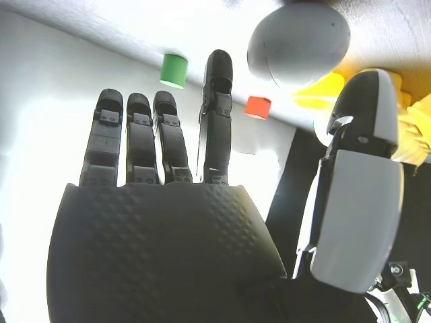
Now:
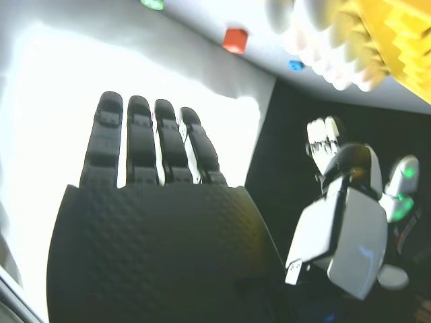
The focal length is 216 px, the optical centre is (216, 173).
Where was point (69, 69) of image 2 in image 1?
[85, 142]
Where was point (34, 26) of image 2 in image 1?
[52, 103]
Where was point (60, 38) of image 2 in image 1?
[78, 112]
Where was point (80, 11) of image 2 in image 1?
[99, 84]
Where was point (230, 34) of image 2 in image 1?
[252, 103]
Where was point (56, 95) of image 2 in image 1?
[71, 168]
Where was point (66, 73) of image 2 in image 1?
[82, 145]
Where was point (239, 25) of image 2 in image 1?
[262, 95]
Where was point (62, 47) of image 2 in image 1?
[79, 121]
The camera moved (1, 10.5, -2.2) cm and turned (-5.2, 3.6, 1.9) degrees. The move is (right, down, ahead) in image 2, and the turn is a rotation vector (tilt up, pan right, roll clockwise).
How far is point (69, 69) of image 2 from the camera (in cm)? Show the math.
In image 1: (85, 142)
Lens distortion: too large to triangulate
Depth ≈ 36.1 cm
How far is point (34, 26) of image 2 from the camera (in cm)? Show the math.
In image 1: (52, 103)
Lens distortion: too large to triangulate
Depth ≈ 31.4 cm
